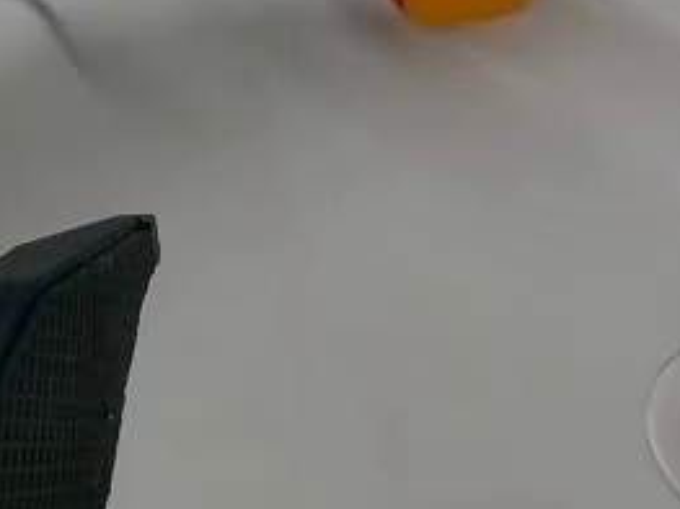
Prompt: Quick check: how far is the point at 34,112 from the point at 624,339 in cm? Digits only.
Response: 21.4

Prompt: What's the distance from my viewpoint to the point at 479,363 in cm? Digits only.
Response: 26.8

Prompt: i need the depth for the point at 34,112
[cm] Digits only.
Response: 35.9

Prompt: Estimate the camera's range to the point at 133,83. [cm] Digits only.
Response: 37.3

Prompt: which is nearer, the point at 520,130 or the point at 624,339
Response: point at 624,339

